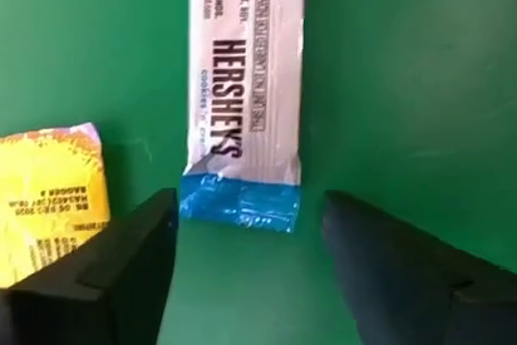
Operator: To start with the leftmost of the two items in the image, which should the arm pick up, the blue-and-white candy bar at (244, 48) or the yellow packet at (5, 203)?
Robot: the yellow packet
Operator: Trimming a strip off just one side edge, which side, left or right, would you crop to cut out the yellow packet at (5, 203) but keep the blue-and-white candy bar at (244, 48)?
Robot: left
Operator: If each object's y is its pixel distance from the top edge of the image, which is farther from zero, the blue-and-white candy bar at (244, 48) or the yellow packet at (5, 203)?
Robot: the yellow packet
